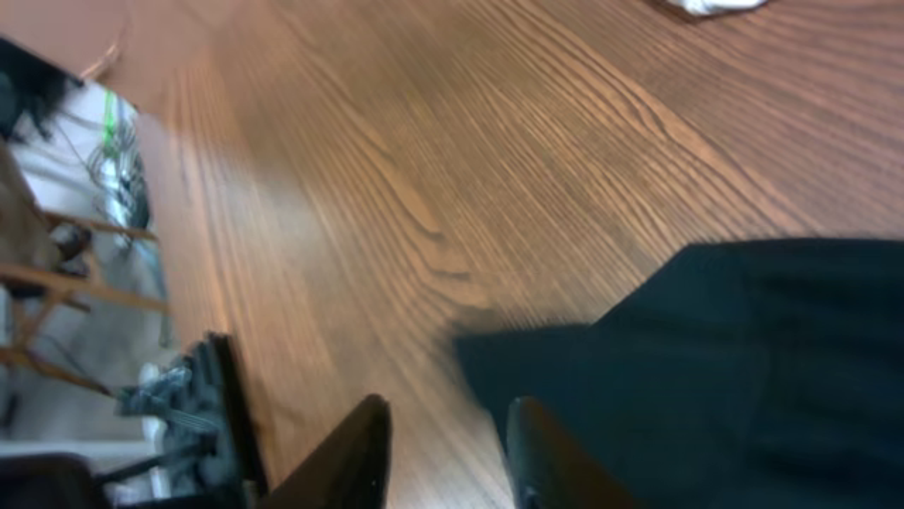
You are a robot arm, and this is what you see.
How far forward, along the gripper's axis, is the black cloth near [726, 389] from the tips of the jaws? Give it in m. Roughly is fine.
0.10 meters
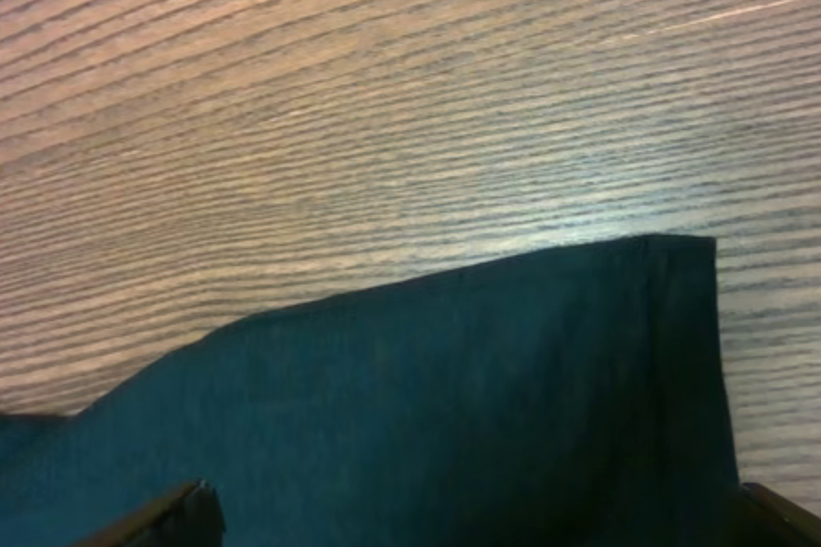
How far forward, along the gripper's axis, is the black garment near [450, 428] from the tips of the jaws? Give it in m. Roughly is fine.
0.06 meters
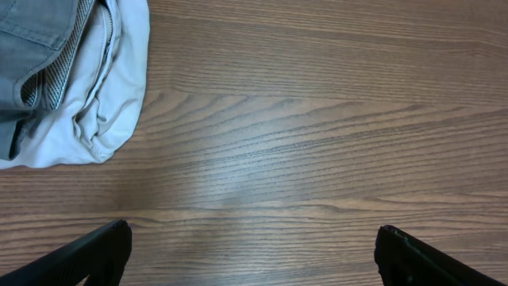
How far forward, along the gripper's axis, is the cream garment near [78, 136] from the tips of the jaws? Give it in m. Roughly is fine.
0.13 meters
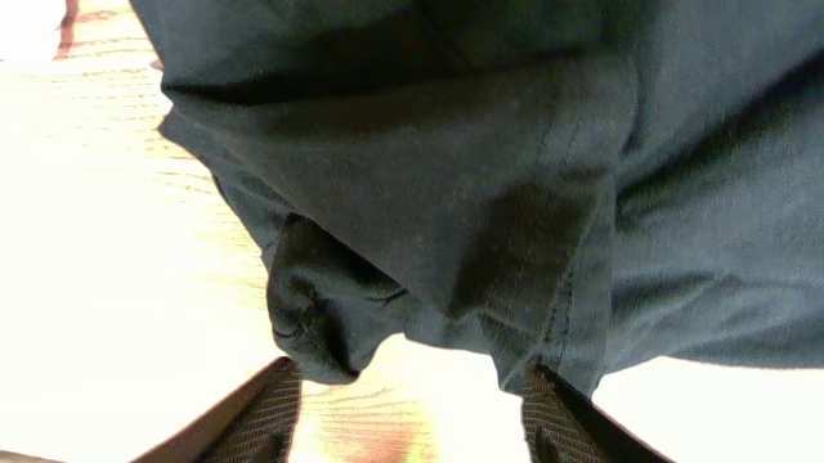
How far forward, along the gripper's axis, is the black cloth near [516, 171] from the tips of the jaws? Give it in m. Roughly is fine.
0.06 meters
